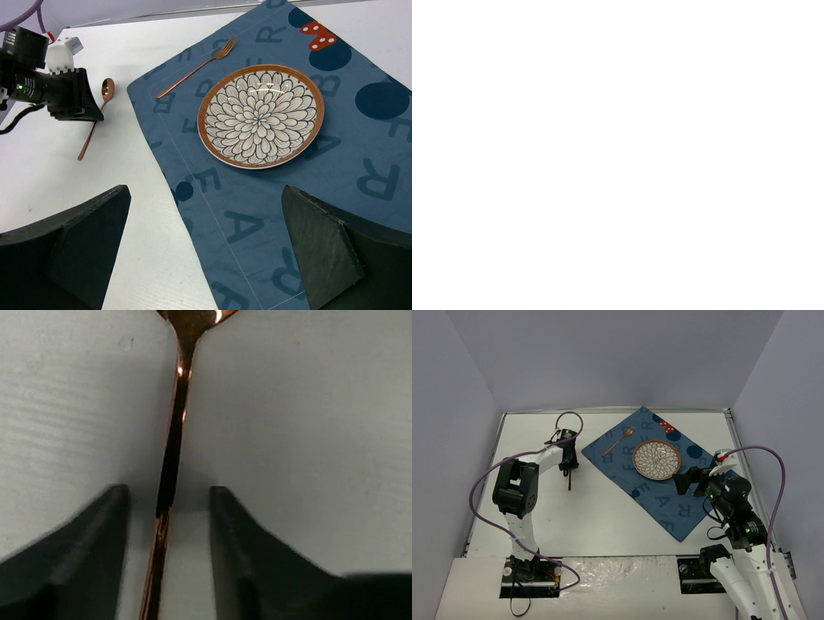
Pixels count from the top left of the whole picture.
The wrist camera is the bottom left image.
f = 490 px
Q1. what depth is the point at (304,460) at
(in millimeters)
A1. roughly 147 millimeters

Q2. How far would I have to move to get from the point at (146,610) to the point at (304,460) in a straight line (millimeters)?
A2. roughly 74 millimeters

Q3. How far does the point at (390,387) lie from the point of view of this shot (millimeters)?
A3. roughly 138 millimeters

